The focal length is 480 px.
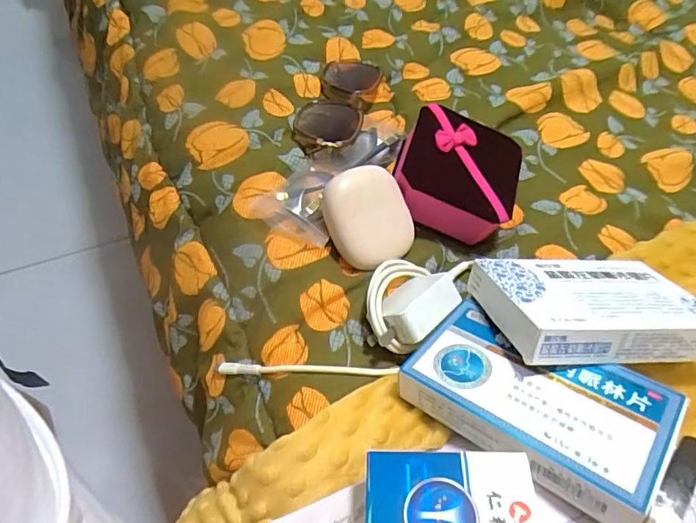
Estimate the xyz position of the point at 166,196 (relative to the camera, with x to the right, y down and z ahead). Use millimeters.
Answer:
(-158, -57, 409)

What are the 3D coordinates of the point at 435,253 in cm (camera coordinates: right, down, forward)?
(7.0, -0.7, 38.7)

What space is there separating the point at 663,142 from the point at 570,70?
0.118 m

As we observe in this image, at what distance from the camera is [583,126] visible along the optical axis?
466 mm

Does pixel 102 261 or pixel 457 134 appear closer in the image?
pixel 457 134

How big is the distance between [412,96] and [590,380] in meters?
0.318

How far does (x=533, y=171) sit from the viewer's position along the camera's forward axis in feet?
1.441

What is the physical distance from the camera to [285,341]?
1.115 feet

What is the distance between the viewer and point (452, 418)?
0.280 meters

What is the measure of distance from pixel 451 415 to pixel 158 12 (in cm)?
47.7

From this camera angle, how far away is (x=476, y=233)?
1.297 feet

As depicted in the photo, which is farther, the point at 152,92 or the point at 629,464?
the point at 152,92

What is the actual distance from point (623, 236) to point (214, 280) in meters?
0.343

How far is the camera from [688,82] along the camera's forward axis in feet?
1.726

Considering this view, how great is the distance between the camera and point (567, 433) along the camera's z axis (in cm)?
25.2

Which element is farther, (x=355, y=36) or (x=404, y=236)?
(x=355, y=36)

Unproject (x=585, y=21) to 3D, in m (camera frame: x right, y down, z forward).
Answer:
(0.296, -0.300, 0.585)

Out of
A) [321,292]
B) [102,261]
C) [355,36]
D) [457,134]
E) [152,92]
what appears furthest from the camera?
[102,261]

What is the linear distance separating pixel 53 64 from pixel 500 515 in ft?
5.195

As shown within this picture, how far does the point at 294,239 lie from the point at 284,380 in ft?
0.346

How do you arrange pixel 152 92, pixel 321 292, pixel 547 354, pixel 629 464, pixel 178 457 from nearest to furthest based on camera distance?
1. pixel 629 464
2. pixel 547 354
3. pixel 321 292
4. pixel 152 92
5. pixel 178 457

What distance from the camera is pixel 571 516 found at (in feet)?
0.819

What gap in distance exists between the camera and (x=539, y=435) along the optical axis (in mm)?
252
